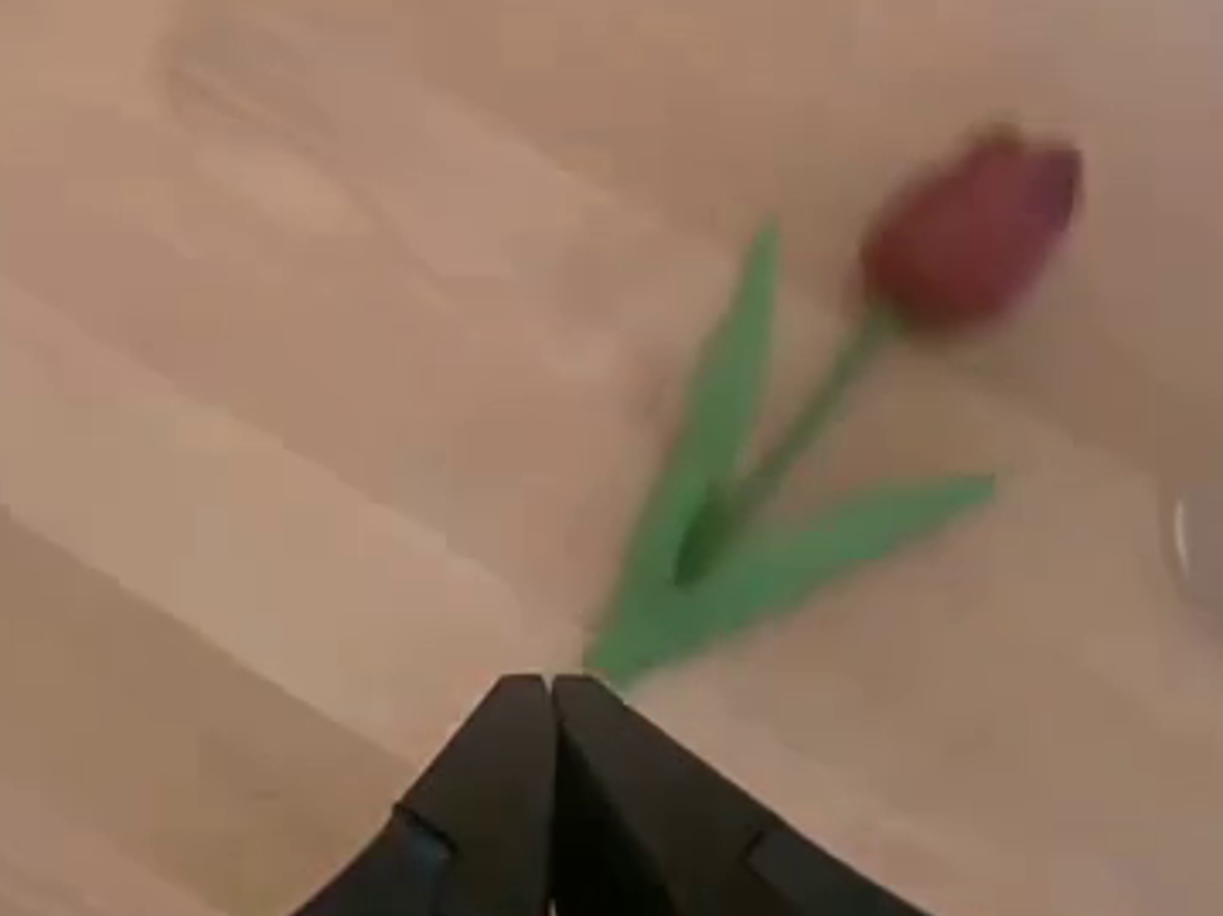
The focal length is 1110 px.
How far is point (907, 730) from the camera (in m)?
0.249
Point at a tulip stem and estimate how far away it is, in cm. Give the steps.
Pixel: (737, 505)
Endpoints: (681, 572), (892, 314)
Apparent size = sqrt((892 - 681)^2 + (572 - 314)^2) = 333 px
True size: about 8.3 cm
Distance = focal length * true size / apparent size = 1110 * 8.3 / 333 = 27.7 cm
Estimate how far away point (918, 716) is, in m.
0.249
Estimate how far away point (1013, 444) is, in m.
0.261
